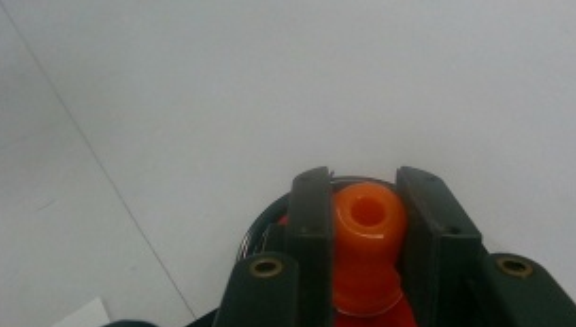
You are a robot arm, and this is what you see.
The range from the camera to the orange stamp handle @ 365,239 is 8.6cm.
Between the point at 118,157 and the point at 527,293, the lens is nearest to the point at 527,293.
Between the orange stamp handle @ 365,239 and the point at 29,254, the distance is 12.3cm.
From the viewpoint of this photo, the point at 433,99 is 18.3cm away.
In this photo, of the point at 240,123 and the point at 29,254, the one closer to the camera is the point at 29,254.
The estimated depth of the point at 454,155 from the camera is 15.9cm.
